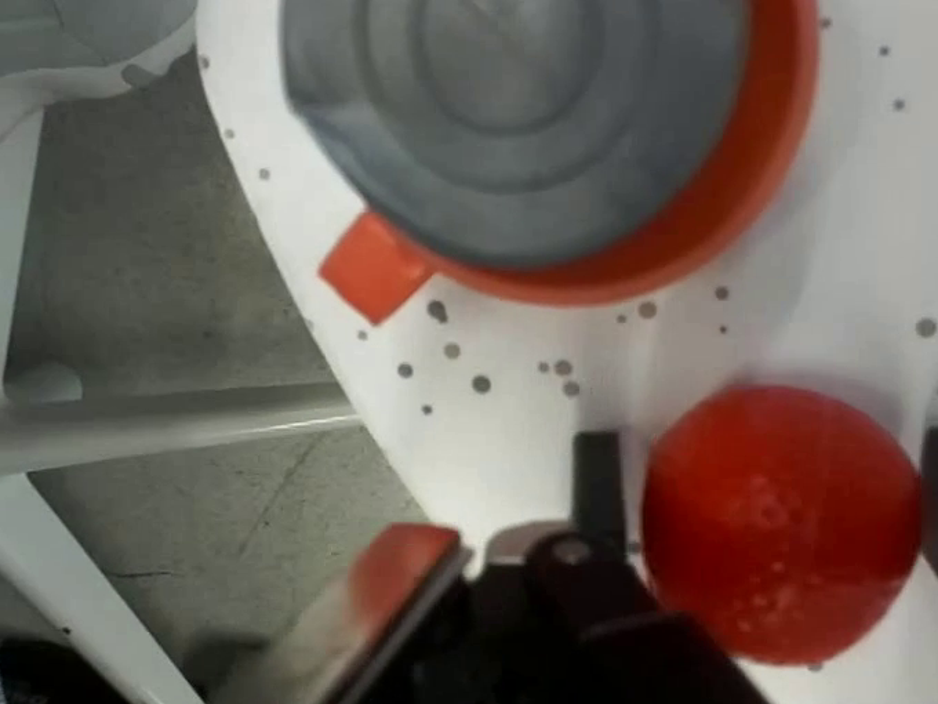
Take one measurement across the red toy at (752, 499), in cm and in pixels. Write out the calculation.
Real size ≈ 4.2 cm
Edge pixels: (663, 433), (892, 604)
Apparent size = √((892 − 663)² + (604 − 433)²) = 286 px
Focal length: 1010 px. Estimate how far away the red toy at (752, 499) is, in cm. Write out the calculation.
Depth = focal length × real size ÷ apparent size = 1010 × 4.2 ÷ 286 = 14.8 cm
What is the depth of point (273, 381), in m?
0.823
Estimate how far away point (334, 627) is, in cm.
10.7
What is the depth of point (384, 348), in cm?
17.7
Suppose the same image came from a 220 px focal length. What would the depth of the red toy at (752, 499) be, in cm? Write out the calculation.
Depth = focal length × real size ÷ apparent size = 220 × 4.2 ÷ 286 = 3.2 cm
